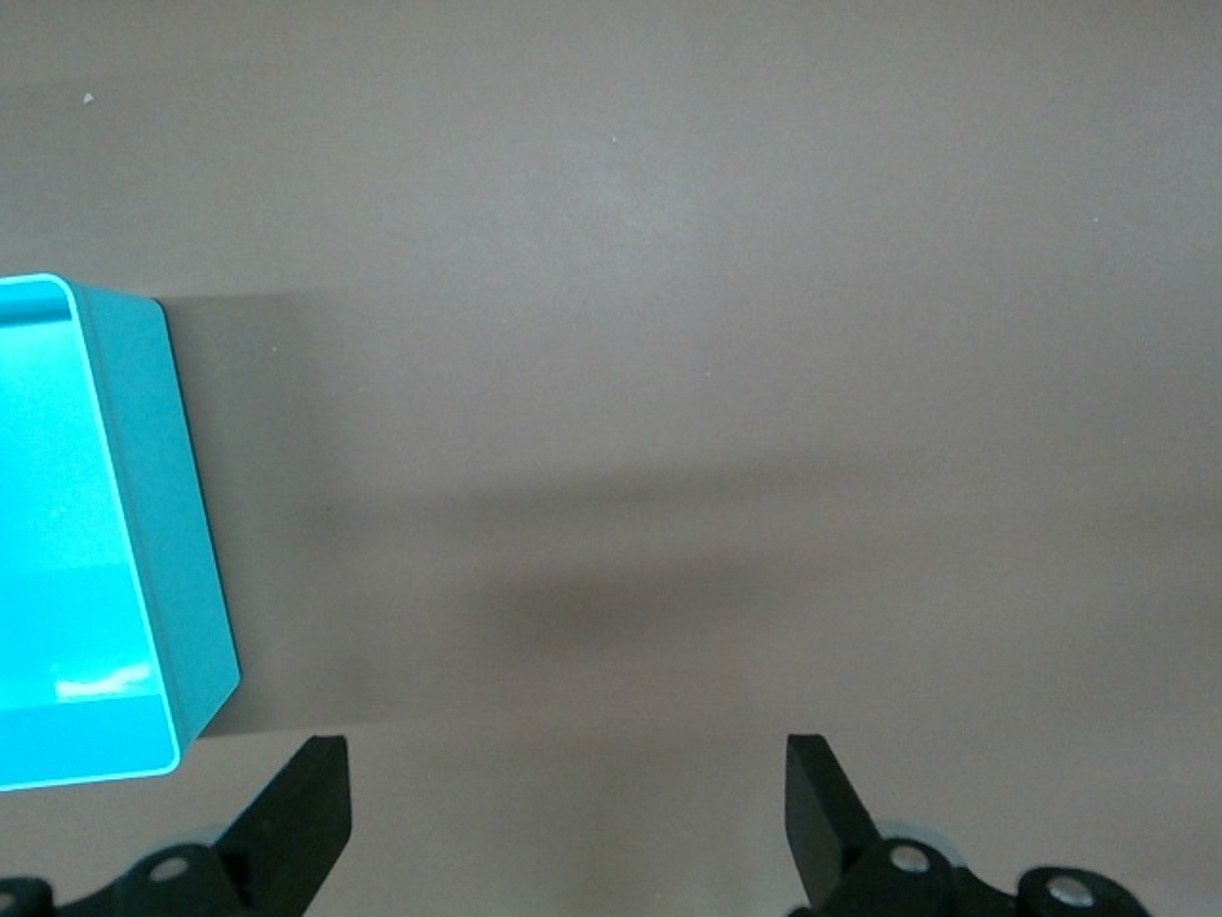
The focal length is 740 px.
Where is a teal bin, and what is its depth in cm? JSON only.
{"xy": [117, 640], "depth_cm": 57.4}
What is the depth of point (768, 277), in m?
0.521
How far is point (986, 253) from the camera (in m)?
0.517
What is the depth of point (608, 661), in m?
0.578
